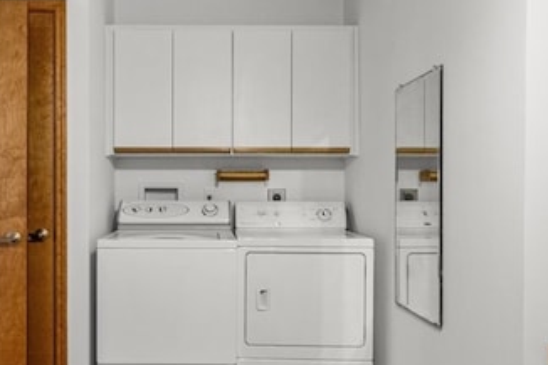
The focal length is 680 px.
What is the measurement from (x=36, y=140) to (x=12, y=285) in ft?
2.38

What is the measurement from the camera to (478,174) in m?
2.26

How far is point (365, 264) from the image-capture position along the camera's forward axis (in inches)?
134

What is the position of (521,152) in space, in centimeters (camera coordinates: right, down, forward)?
(68, -8, 195)

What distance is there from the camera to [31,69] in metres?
3.26

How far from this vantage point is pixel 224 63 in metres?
3.93

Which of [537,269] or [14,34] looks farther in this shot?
[14,34]

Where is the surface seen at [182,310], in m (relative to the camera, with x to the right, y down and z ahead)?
(-0.44, 0.62, 3.23)

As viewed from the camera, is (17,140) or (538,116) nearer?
(538,116)

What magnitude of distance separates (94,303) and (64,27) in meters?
1.36

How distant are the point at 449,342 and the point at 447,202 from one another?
50 centimetres

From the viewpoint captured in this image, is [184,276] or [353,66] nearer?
[184,276]

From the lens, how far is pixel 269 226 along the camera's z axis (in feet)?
13.3

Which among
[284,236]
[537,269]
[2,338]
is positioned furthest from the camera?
[284,236]

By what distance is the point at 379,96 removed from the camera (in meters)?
3.54

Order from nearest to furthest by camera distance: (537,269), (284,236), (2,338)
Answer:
(537,269)
(2,338)
(284,236)

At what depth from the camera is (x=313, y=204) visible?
162 inches

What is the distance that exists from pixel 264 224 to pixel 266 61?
0.95 m

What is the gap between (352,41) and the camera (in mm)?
3986

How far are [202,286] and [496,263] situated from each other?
5.09 feet

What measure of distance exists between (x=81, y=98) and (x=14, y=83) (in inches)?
14.2

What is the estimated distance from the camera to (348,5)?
14.0 ft

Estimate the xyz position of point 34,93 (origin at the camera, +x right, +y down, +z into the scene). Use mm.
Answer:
(-1167, -434, 3256)
